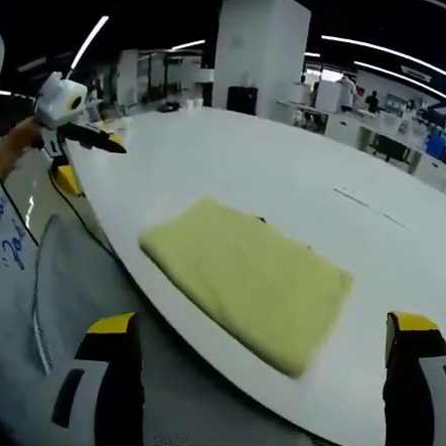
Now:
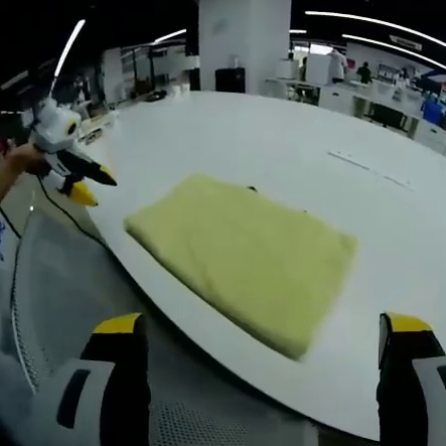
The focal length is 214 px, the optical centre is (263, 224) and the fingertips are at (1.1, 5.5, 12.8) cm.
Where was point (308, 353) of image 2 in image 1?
[306, 374]
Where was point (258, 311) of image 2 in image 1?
[263, 335]
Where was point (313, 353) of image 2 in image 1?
[310, 374]
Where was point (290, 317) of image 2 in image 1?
[290, 340]
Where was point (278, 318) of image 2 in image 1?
[279, 341]
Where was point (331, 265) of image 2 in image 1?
[329, 298]
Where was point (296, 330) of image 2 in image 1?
[295, 353]
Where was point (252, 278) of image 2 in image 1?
[258, 305]
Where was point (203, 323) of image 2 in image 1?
[213, 342]
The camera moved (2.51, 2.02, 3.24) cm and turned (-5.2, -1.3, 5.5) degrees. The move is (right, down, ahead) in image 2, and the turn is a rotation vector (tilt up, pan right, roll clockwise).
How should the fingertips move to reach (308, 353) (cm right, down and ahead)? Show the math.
In image 1: (306, 374)
Lens distortion: too large to triangulate
Depth by eye ≈ 20.8 cm
Right of the camera ≈ 5.2 cm
Down from the camera ≈ 14.8 cm
Offset = (right, down, depth) - fingertips = (5.2, 14.8, 20.8) - (1.1, 5.5, 12.8) = (4.1, 9.3, 8.0) cm
Between the fingers? no
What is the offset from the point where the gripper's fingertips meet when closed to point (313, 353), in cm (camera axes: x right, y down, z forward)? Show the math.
In image 1: (310, 374)
Lens distortion: too large to triangulate
Depth by eye ≈ 20.8 cm
Right of the camera ≈ 5.8 cm
Down from the camera ≈ 14.9 cm
Offset = (right, down, depth) - fingertips = (5.8, 14.9, 20.8) - (1.1, 5.5, 12.8) = (4.7, 9.4, 8.0) cm
Between the fingers? no
